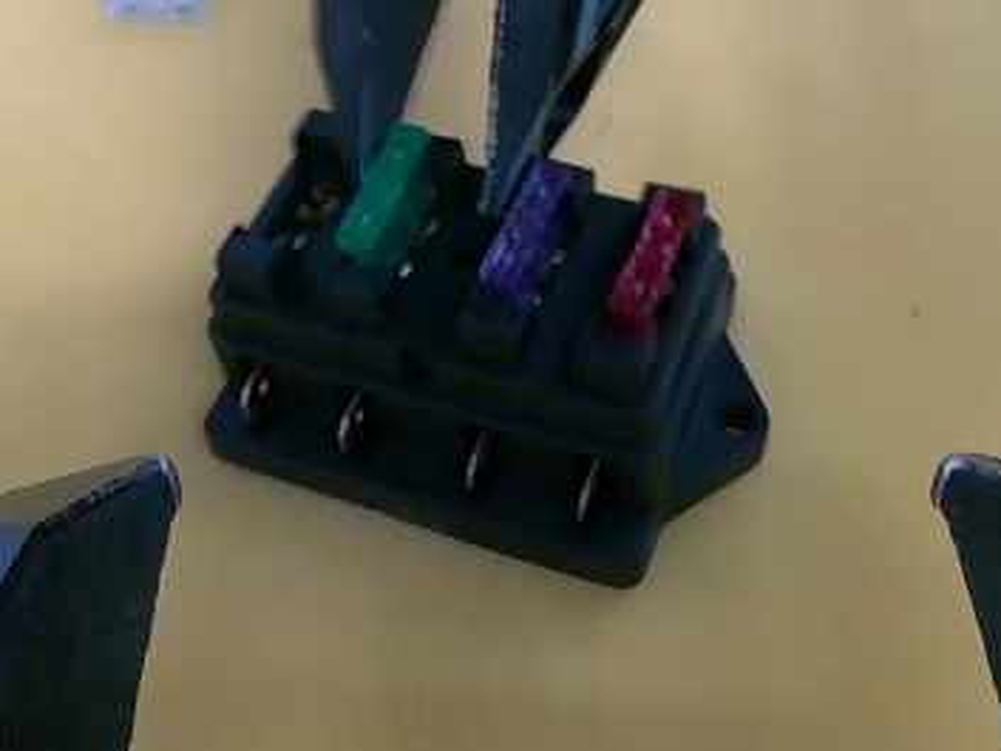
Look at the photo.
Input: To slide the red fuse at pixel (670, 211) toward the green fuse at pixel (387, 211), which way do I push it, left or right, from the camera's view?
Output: left
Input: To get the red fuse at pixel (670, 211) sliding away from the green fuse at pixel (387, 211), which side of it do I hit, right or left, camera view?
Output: left
